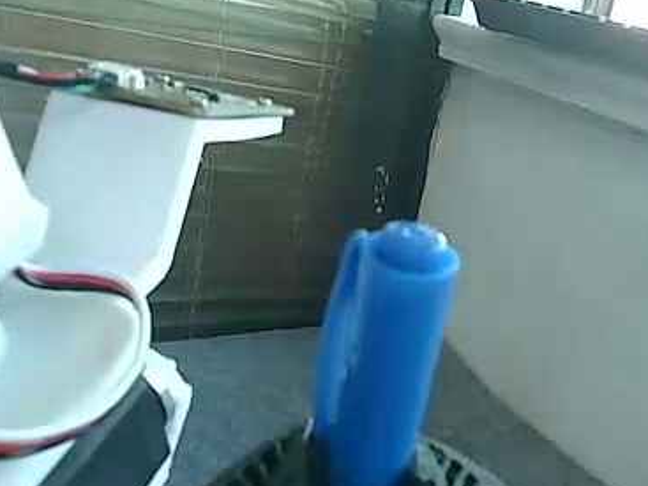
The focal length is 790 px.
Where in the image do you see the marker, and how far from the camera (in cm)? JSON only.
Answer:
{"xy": [384, 352], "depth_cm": 10.2}

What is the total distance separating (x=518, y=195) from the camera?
62.4 cm

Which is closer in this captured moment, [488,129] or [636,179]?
[636,179]

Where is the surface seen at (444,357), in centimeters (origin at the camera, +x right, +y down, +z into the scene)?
(10.3, 9.9, 67.4)

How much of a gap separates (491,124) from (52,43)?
335 millimetres

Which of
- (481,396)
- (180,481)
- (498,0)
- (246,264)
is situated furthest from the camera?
(246,264)

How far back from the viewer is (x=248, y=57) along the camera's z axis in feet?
2.158

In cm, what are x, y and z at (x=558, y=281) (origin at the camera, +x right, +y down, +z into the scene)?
(17.6, 2.9, 58.4)

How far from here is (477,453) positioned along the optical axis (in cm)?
54.6

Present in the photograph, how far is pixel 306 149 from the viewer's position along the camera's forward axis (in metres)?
0.704

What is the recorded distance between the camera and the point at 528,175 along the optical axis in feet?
2.012

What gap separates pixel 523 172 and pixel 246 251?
251mm

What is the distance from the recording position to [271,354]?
641 millimetres

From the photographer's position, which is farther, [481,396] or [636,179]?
[481,396]

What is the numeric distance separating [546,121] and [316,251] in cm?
24.7

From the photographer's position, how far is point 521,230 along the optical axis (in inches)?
24.38

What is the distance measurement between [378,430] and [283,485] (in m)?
0.015

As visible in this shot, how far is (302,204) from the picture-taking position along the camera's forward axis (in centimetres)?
72.0
